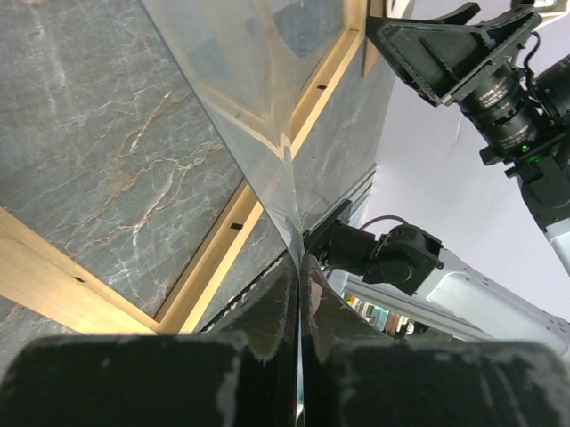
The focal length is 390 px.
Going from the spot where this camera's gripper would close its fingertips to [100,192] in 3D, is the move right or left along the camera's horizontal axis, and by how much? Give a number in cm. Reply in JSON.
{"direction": "left", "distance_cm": 8.0}

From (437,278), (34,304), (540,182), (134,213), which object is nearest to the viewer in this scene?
(34,304)

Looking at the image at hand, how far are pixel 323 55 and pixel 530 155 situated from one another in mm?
240

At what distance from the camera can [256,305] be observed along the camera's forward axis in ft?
0.309

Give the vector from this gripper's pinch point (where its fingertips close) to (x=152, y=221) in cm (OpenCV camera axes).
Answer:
(-7.1, -1.5, 4.5)

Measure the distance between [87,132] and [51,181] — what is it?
0.022m

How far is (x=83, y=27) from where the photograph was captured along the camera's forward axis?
0.129 m

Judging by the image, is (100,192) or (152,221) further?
(152,221)

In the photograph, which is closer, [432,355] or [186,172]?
[432,355]

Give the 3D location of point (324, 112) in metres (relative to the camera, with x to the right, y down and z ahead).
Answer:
(0.040, -0.100, 0.381)

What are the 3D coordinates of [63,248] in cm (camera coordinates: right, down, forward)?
(-8.5, 1.4, 15.1)

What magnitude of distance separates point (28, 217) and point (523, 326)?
19.82 inches

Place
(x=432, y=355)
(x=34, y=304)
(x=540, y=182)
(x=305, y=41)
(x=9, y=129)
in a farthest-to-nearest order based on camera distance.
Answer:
(x=540, y=182), (x=305, y=41), (x=34, y=304), (x=9, y=129), (x=432, y=355)

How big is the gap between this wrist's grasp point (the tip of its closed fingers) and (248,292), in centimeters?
20.8

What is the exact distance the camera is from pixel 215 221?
25.2cm

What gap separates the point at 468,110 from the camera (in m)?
0.378

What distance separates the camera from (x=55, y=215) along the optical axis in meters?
0.143

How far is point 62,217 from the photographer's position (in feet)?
0.479

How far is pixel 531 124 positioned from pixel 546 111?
2.1 centimetres

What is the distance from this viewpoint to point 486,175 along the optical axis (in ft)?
2.319

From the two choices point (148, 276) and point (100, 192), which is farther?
point (148, 276)

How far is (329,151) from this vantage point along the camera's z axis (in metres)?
0.444

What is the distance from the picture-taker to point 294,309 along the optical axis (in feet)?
0.303

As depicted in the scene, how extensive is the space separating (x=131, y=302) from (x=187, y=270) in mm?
45

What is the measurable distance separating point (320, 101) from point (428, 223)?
1.812 feet

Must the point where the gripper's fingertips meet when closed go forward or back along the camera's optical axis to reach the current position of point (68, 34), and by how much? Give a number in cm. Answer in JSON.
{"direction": "back", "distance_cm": 2.3}

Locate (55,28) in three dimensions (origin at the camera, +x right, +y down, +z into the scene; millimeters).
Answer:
(-71, -57, 122)
